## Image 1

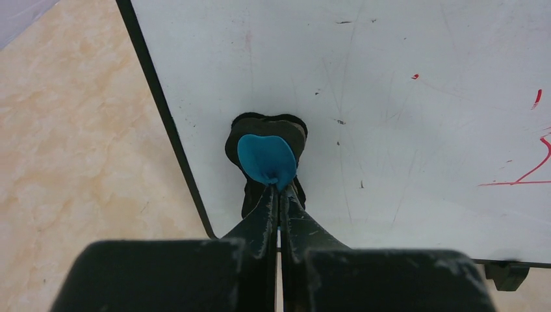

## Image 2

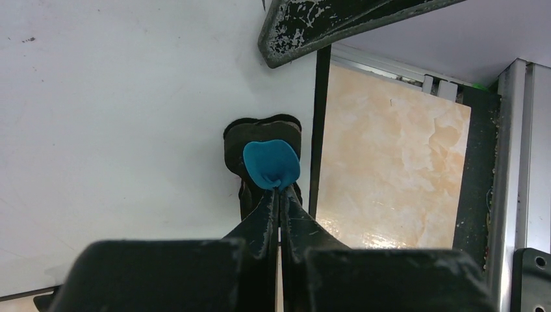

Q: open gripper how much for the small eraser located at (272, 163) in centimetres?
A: 2.3 cm
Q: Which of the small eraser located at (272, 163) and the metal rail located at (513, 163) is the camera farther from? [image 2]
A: The metal rail
